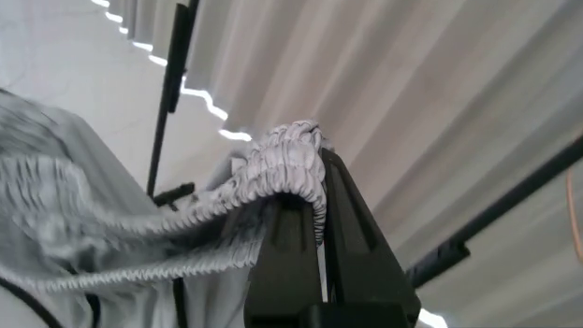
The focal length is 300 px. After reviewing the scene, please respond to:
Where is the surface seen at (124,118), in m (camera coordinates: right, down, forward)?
(-0.773, -0.213, 1.373)

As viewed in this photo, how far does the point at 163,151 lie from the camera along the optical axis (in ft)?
4.353

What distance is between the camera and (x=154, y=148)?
0.932m

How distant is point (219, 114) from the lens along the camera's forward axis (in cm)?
166.6

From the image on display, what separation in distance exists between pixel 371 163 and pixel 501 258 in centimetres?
54.8

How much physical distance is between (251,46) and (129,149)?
2.311 feet

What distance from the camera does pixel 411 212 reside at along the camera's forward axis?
1160 millimetres

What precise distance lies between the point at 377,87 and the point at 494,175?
48.6 centimetres

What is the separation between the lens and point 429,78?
39.36 inches

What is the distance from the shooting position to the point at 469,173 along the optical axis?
1005 mm

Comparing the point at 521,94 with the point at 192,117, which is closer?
the point at 521,94

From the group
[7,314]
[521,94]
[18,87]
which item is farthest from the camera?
[18,87]

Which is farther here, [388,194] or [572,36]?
[388,194]

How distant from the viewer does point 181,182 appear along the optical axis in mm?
1250

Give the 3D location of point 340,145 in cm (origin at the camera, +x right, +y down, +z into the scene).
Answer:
(20.3, -7.9, 127.1)

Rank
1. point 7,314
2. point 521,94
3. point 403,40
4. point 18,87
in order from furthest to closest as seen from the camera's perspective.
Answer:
point 18,87 → point 403,40 → point 521,94 → point 7,314

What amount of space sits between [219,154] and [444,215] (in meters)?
1.000

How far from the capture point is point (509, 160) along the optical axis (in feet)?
3.052

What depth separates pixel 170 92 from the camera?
0.821m

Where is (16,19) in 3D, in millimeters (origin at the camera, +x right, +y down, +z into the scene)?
(-1466, -772, 1556)

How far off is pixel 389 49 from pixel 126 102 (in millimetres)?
1222

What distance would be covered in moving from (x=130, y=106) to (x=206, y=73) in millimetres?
440
